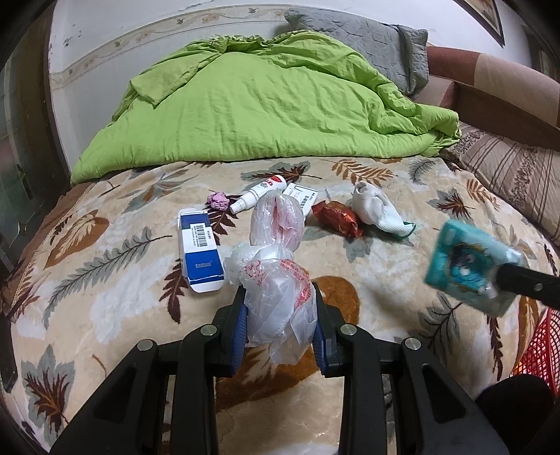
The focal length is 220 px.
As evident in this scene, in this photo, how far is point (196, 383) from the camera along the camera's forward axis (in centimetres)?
5.1

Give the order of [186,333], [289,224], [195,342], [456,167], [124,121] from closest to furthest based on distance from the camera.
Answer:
[195,342], [289,224], [186,333], [124,121], [456,167]

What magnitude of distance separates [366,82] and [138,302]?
848mm

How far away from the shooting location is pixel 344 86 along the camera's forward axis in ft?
1.82

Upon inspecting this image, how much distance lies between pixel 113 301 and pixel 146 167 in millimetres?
398

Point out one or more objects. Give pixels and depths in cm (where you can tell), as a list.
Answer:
- crumpled clear plastic bag [276, 273]
- white spray bottle [259, 194]
- green quilt [263, 104]: 50.7 cm
- white carton [302, 195]
- pink paper wad [219, 200]: 30.5 cm
- grey pillow [368, 42]

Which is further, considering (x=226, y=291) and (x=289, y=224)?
(x=226, y=291)

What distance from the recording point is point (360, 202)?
0.26m

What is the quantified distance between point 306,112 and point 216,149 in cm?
26.4

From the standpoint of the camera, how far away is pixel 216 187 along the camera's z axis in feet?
1.23

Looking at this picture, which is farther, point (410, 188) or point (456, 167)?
point (456, 167)

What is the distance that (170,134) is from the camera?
44.2cm

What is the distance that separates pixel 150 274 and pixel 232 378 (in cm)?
15.0

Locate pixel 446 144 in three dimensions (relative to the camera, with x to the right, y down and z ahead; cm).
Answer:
(56.4, -30.0, 51.5)

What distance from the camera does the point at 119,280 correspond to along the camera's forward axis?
0.20 meters

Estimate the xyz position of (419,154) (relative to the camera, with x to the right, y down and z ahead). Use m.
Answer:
(0.458, -0.257, 0.561)

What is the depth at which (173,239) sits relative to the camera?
0.26m

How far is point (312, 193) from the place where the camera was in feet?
1.08
